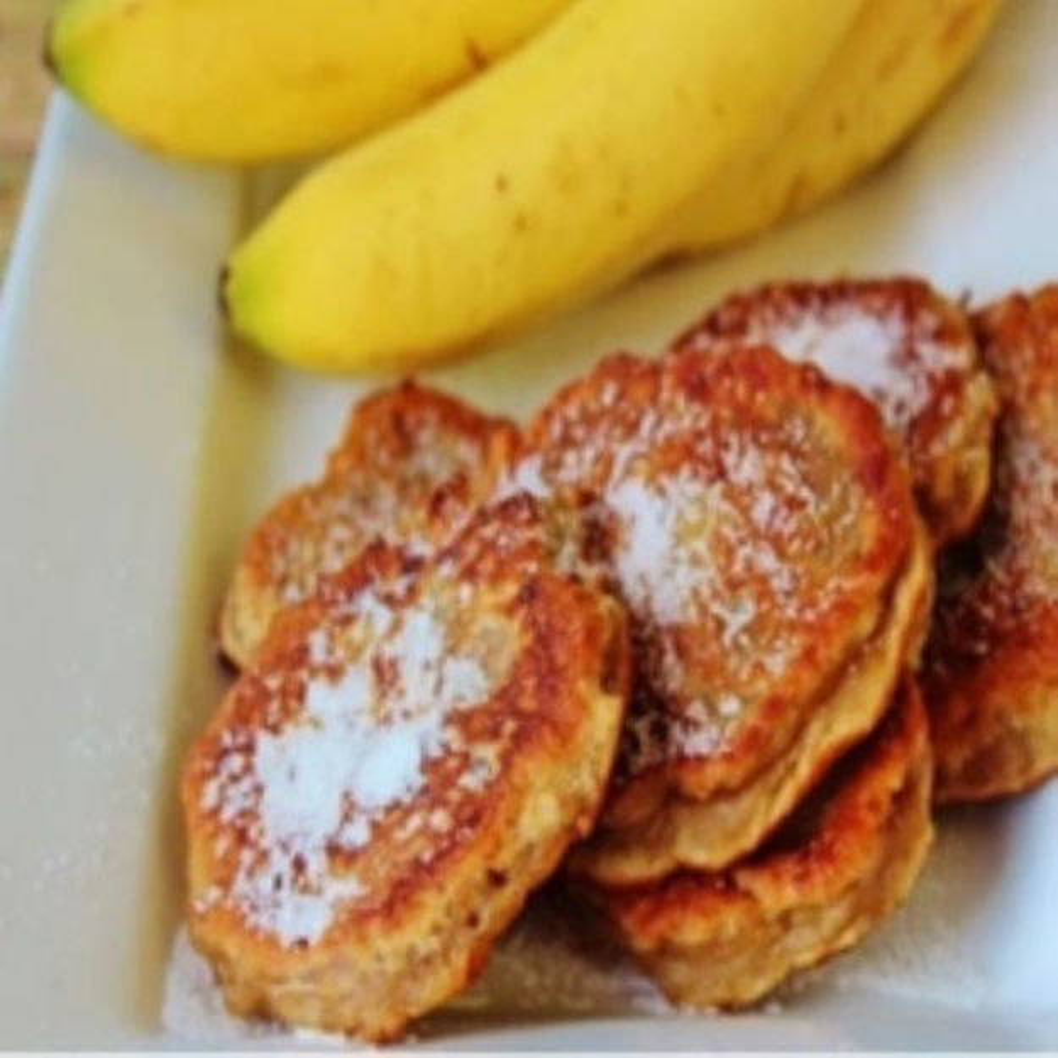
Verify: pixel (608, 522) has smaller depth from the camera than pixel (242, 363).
yes
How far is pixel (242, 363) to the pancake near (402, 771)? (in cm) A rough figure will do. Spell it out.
eleven centimetres
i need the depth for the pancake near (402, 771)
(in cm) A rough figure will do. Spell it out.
thirty-nine centimetres
